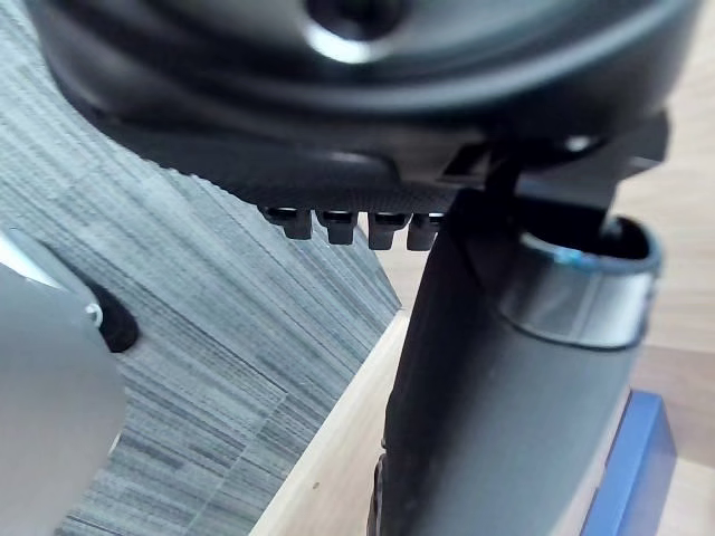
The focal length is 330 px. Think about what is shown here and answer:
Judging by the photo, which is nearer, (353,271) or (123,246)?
(123,246)

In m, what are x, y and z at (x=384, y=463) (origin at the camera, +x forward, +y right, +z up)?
(0.072, 0.003, -0.038)

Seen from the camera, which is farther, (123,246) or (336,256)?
(336,256)

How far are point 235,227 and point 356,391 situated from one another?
407 mm

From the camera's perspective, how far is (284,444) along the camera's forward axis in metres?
0.646

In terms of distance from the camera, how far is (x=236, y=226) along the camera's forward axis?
57.5 centimetres

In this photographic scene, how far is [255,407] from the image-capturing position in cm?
61.1

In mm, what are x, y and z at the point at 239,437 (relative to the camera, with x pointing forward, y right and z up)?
(595, -234, -271)

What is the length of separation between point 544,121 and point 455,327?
3.0 centimetres

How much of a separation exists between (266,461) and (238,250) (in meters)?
0.394

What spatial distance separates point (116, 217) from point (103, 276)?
0.284ft

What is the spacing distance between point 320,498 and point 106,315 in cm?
46.7

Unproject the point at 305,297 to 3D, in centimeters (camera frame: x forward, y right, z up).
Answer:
(65.8, -13.0, -2.5)

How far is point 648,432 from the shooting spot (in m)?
0.458

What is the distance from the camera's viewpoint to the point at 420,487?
57 millimetres

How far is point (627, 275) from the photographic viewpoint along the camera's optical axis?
0.127 ft

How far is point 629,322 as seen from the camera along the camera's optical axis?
0.040m

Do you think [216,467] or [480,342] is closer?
[480,342]

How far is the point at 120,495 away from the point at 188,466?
9.2cm

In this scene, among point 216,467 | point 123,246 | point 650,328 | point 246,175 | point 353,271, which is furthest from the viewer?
point 353,271

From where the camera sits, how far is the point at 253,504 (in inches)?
24.12

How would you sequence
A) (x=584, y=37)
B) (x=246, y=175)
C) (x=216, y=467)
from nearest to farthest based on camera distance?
(x=584, y=37) → (x=246, y=175) → (x=216, y=467)

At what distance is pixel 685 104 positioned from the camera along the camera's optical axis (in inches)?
10.37
